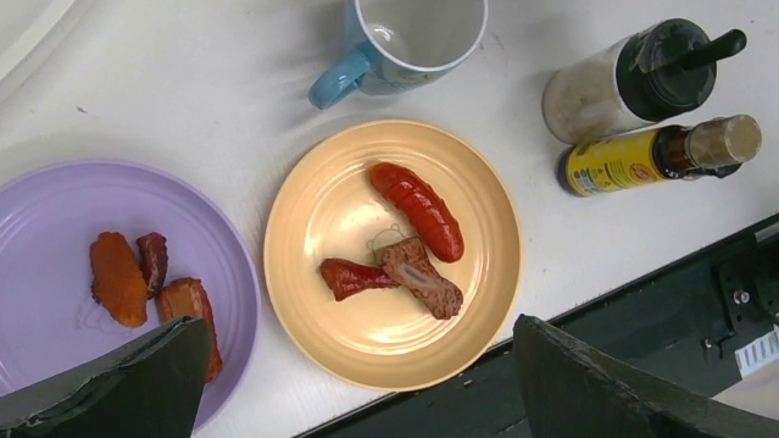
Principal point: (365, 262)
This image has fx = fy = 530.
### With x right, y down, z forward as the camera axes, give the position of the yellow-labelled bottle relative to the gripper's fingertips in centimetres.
(20.2, -8.9, 18.9)

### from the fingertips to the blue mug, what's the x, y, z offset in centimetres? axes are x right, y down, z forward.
(3.7, -19.6, 21.2)

